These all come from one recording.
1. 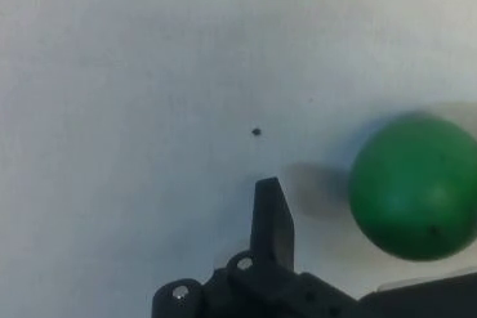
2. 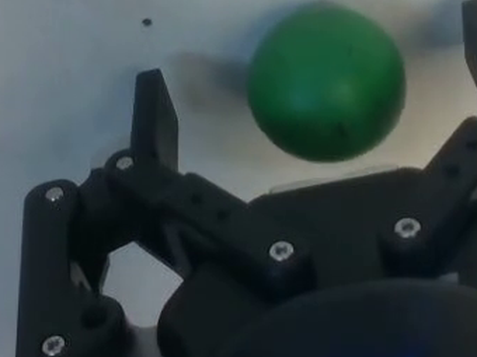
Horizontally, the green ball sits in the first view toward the right.
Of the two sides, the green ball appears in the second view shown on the right.
